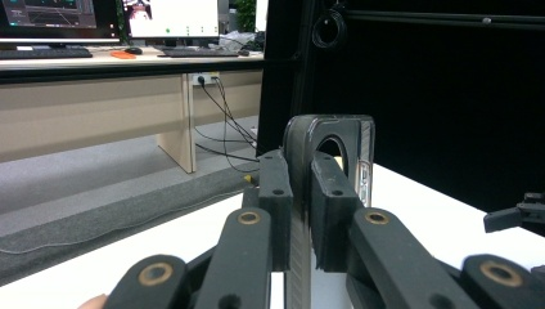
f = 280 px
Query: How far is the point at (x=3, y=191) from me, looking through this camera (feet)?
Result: 5.2
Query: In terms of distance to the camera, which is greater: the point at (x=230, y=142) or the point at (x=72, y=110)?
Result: point at (x=230, y=142)
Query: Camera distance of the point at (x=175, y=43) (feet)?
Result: 6.0
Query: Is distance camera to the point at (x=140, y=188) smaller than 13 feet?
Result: yep
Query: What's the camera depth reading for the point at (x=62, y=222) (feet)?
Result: 4.5
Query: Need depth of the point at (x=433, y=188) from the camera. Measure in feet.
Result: 3.9
